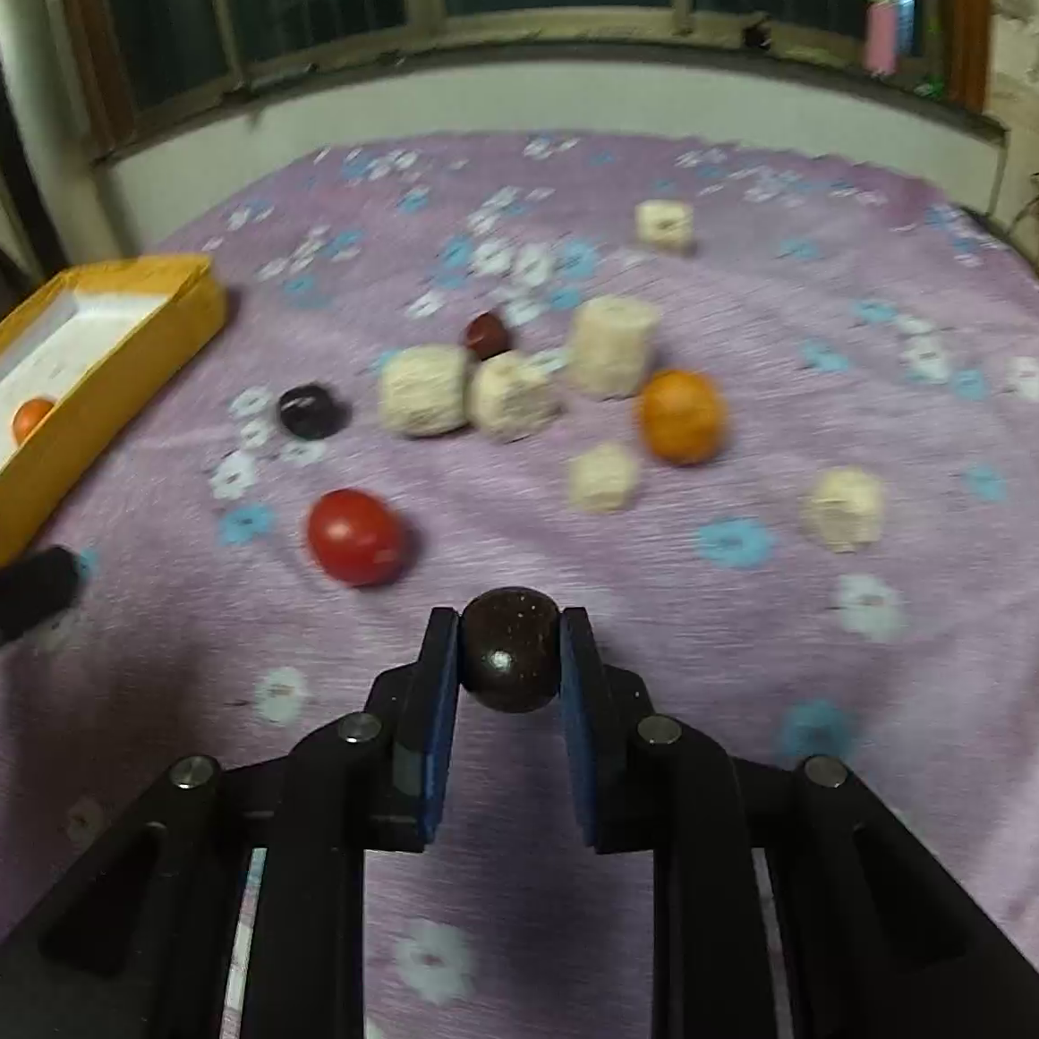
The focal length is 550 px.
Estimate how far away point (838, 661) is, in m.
0.128
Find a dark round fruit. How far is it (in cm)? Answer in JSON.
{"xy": [512, 653], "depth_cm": 10.7}
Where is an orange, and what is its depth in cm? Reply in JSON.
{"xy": [681, 415], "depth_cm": 16.6}
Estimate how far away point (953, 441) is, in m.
0.175
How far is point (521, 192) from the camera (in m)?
0.393
